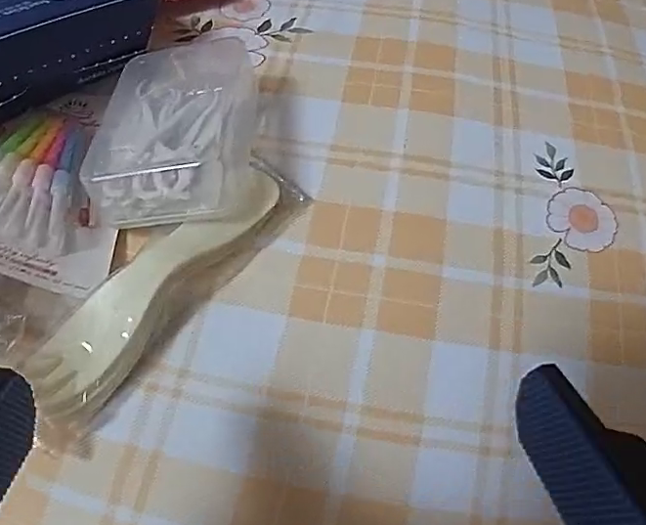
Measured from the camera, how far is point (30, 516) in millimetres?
159

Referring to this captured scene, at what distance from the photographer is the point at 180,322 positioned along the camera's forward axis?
0.644 feet

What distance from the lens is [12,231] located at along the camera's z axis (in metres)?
0.187

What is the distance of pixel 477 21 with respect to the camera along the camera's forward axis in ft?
0.946

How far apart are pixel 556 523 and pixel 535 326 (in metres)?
0.067

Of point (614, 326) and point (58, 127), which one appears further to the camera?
point (58, 127)

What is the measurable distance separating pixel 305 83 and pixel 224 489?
17.4cm

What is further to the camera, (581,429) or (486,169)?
(486,169)

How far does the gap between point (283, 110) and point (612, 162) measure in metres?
0.144

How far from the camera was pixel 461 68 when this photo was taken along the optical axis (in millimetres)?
266

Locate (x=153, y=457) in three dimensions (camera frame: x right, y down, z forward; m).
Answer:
(-0.050, 0.060, 0.172)

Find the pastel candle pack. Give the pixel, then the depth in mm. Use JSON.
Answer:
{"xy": [28, 193], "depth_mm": 193}

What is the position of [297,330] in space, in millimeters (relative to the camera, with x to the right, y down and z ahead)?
(-8, 22, 196)

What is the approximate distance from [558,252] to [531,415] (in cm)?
11.9

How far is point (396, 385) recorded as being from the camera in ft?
0.610

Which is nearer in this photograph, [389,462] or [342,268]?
[389,462]

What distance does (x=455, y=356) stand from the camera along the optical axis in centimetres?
19.1

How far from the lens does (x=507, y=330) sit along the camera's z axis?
0.196m
